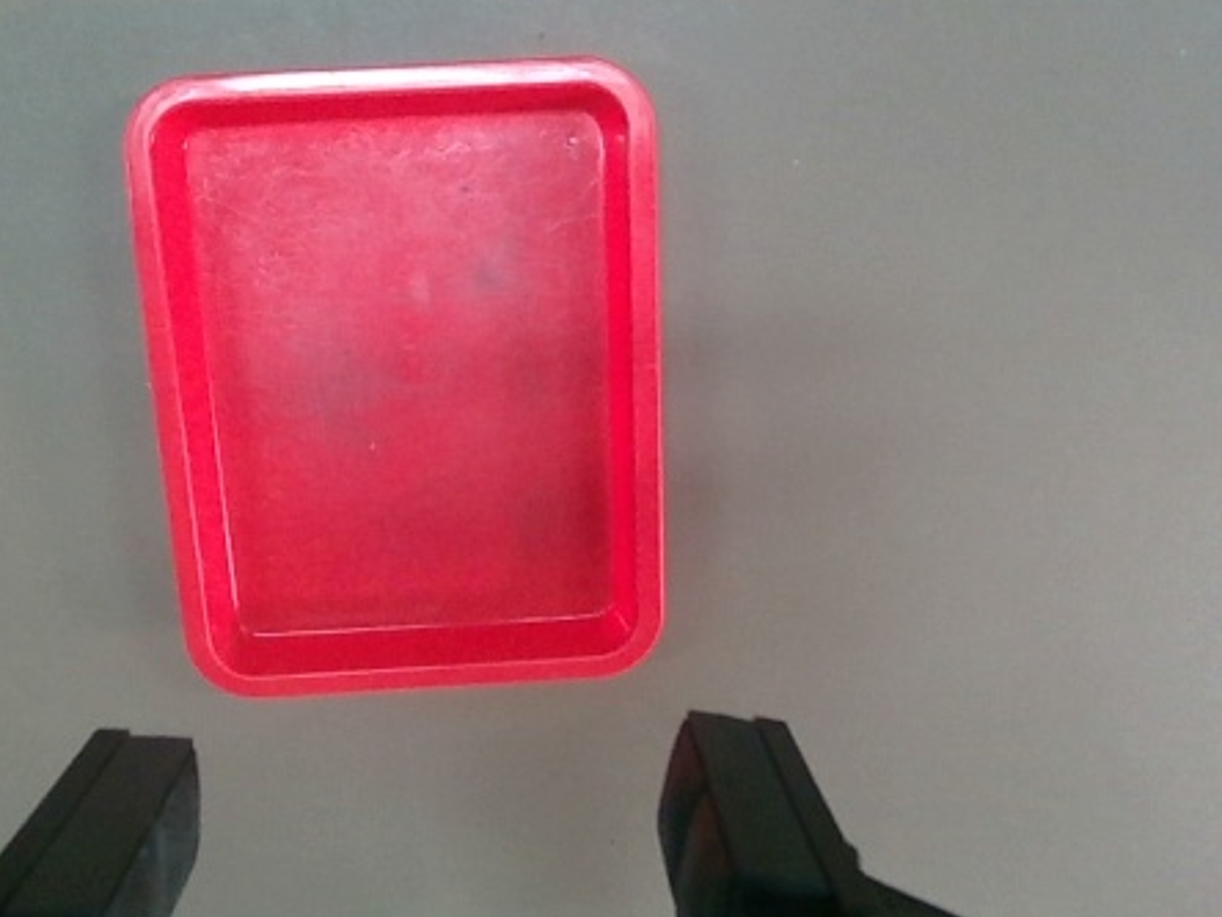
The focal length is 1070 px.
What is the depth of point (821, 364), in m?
0.59
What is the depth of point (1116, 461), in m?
0.61
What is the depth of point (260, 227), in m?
0.56
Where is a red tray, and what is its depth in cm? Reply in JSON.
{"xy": [400, 279], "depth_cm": 56.9}
